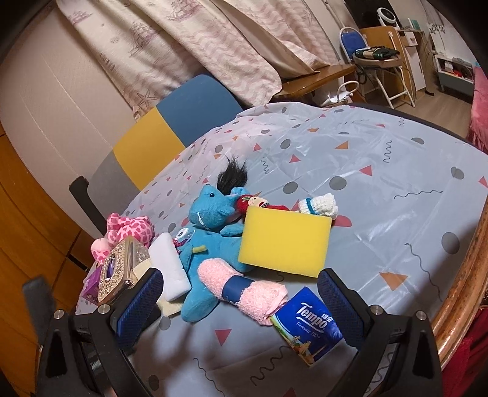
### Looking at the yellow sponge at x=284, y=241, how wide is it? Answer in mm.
68 mm

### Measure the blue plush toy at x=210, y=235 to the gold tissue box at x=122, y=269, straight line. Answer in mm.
175 mm

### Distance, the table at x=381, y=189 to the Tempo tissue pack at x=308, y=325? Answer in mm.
215 mm

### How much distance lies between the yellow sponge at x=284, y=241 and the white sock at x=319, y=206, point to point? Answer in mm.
65 mm

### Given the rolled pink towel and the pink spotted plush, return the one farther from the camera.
the pink spotted plush

